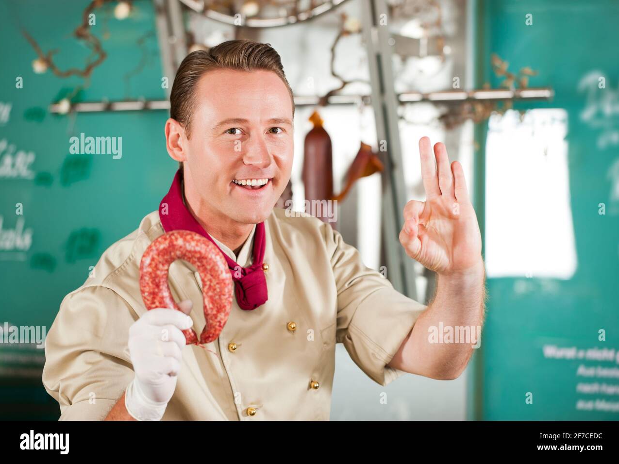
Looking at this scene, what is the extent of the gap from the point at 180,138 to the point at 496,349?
4.48ft

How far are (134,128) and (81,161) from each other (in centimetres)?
21

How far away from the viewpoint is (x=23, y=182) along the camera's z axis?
2.07 meters

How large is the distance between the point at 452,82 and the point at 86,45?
1281 mm

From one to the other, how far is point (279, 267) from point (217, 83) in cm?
50

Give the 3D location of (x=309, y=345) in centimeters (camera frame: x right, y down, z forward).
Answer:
(0, 30, 157)

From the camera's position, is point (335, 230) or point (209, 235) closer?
point (209, 235)

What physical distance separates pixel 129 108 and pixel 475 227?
1.26 meters

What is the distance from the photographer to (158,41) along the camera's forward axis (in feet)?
6.86

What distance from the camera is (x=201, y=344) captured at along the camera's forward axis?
4.71 feet

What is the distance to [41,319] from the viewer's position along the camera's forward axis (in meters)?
2.06

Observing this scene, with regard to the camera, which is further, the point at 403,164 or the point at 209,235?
the point at 403,164

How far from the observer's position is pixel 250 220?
151cm

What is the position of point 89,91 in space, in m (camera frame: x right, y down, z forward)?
(-0.76, -0.48, 2.08)

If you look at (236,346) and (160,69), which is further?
(160,69)

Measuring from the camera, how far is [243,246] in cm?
157

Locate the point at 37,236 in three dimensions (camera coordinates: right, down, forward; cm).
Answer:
(-93, 1, 208)

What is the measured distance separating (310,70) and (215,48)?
639 mm

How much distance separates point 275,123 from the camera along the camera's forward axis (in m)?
1.53

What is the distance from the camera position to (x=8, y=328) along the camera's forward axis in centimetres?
206

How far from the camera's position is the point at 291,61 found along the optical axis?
211 centimetres
